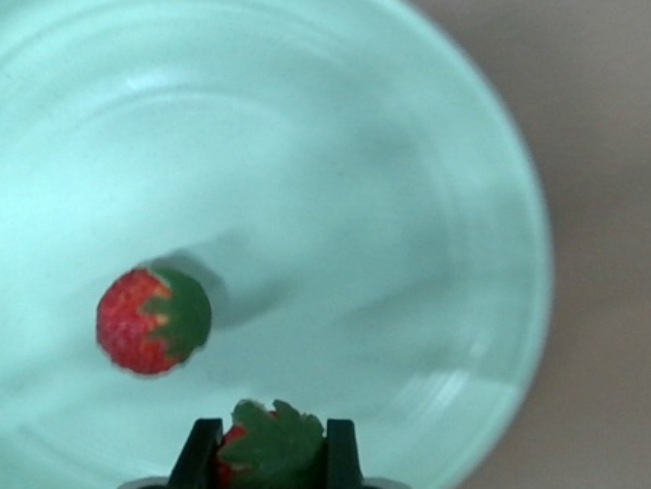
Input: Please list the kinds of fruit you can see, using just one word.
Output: Strawberries
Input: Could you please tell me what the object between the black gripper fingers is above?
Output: A mint-green plate
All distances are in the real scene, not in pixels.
Input: Report the point-to-point distance between the spot at (512,336) and the spot at (200,442).
Output: About 9.4 cm
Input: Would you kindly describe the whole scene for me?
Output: A round, mint-green plate fills most of the view, resting on a plain brownish-grey surface. One red strawberry with a green top lies on the plate, and another is at the bottom edge between two black gripper fingers. Soft shadows fall across the plate.
Input: What is the Euclidean distance between the strawberry at (267,467) and the plate at (457,135)?
Output: About 9.6 cm
